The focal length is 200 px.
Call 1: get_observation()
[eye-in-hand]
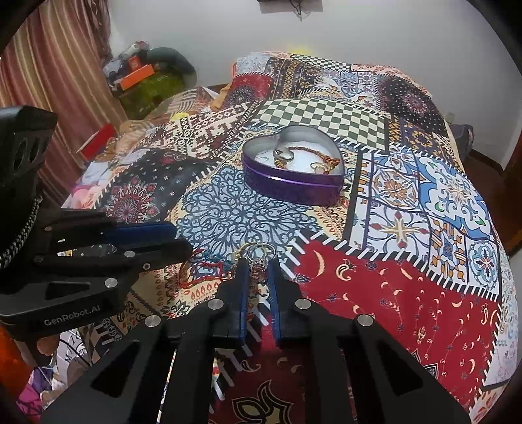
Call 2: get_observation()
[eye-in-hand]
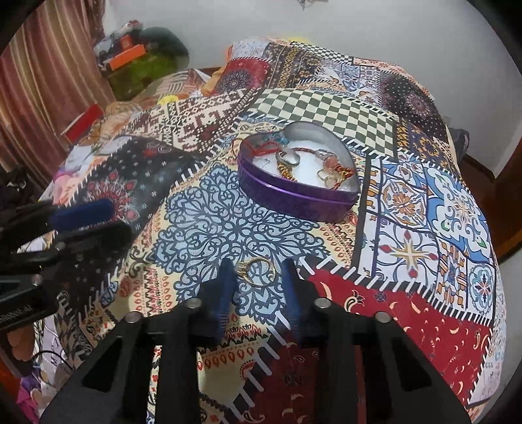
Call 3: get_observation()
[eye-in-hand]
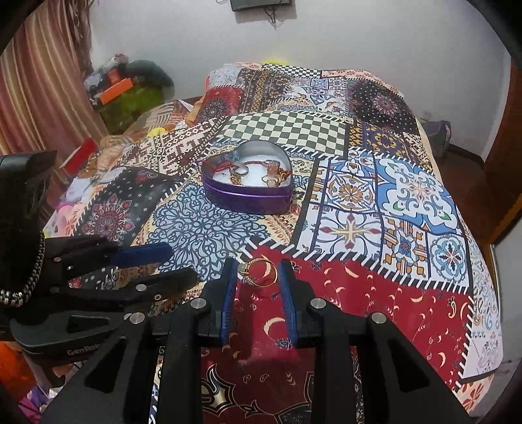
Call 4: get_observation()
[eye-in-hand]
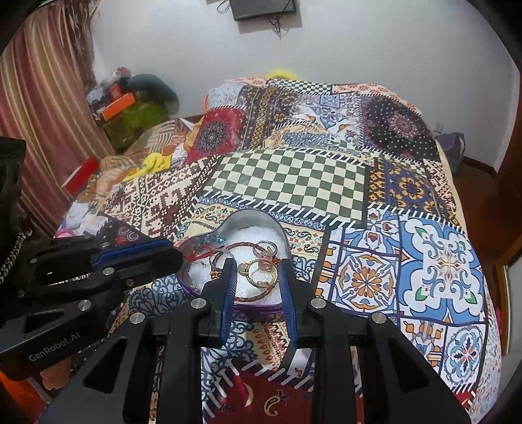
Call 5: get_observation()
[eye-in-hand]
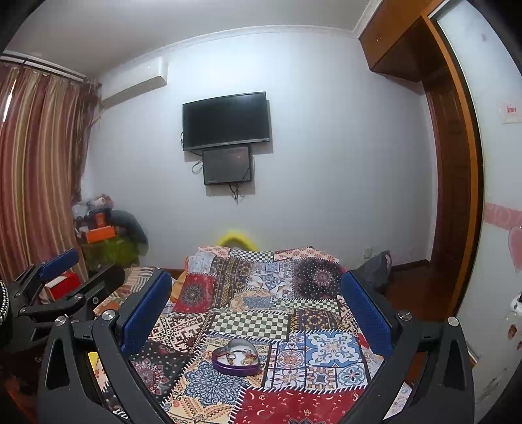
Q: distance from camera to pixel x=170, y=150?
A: roughly 165.6 cm
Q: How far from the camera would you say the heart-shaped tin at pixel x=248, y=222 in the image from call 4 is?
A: roughly 19.4 cm
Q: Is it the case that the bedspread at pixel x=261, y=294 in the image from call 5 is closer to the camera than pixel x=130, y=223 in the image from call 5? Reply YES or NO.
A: YES
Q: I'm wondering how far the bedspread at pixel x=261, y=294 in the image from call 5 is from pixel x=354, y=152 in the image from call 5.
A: roughly 142.0 cm
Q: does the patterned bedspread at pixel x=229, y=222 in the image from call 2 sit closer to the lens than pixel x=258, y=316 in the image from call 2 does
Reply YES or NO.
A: NO
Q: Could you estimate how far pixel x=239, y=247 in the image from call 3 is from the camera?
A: roughly 17.2 cm
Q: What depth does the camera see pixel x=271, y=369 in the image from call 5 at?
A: roughly 34.0 cm
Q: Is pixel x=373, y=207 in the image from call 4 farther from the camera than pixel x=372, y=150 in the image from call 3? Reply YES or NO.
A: NO
